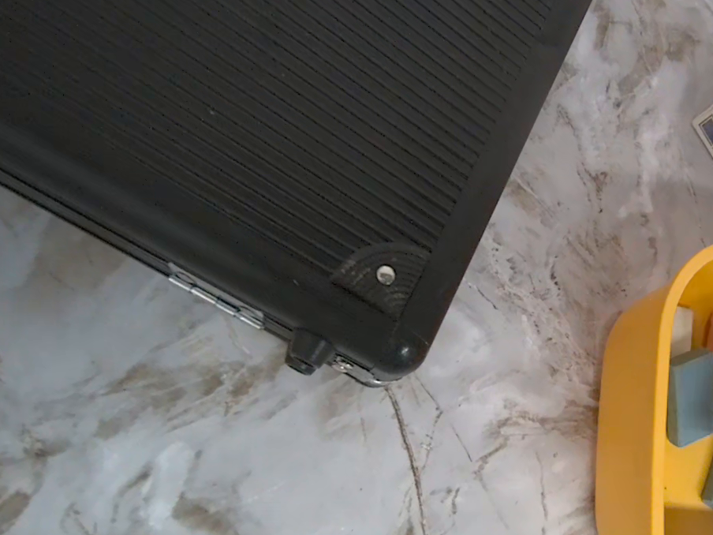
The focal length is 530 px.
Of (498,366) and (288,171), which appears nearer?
(288,171)

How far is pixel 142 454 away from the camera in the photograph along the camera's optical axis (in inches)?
8.65

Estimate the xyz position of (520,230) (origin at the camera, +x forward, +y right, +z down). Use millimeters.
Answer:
(261, 82, -18)

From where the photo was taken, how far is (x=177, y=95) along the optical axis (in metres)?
0.192

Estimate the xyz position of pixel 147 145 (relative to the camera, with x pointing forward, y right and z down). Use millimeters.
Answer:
(188, -57, -31)

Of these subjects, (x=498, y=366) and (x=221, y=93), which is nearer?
(x=221, y=93)

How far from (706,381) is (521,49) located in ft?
0.548

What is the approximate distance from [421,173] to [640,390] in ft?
0.397

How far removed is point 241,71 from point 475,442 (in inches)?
6.32

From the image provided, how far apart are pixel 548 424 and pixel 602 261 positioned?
0.286ft

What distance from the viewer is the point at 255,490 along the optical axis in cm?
21.9

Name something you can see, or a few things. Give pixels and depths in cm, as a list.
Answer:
- black case (159, 76): 19.3 cm
- table (159, 528): 21.3 cm

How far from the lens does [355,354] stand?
0.181 m

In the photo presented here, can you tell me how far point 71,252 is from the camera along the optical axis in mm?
236

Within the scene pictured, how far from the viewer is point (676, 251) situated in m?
0.270

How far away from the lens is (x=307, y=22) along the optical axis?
0.203m

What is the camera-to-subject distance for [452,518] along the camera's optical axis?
223mm

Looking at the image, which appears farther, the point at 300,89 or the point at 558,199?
the point at 558,199
